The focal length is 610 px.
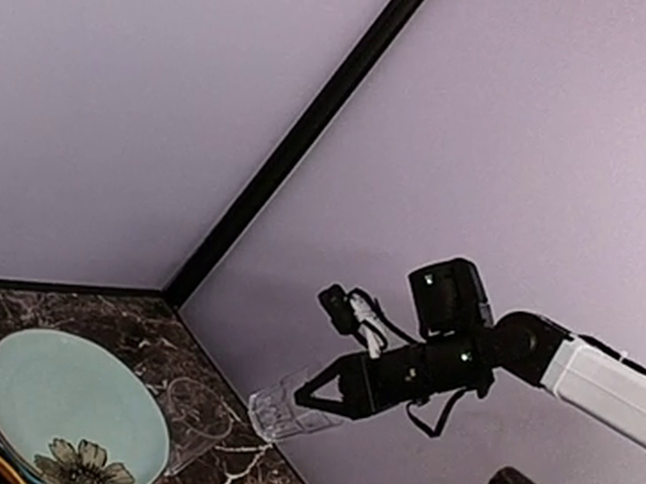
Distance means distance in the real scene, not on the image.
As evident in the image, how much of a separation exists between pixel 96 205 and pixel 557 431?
2.187 ft

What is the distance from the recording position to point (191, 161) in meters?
0.822

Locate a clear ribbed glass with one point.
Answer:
(289, 410)

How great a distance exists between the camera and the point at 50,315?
2.310 feet

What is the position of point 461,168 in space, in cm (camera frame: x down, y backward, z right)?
(-9.9, -83.5, 19.5)

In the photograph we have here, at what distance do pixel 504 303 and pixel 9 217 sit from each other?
0.635 meters

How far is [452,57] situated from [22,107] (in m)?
0.594

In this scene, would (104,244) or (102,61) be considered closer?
(102,61)

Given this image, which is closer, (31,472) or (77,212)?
(31,472)

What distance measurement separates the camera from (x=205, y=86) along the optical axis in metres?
0.737

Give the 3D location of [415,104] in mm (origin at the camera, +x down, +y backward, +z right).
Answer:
(-198, -874, 138)

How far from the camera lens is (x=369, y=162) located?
900mm

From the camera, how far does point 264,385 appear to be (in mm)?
943

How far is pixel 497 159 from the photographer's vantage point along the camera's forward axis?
81.4cm

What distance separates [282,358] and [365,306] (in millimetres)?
323

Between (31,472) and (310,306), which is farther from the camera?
(310,306)

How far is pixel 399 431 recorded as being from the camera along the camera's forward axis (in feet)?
2.735

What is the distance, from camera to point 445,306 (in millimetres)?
599
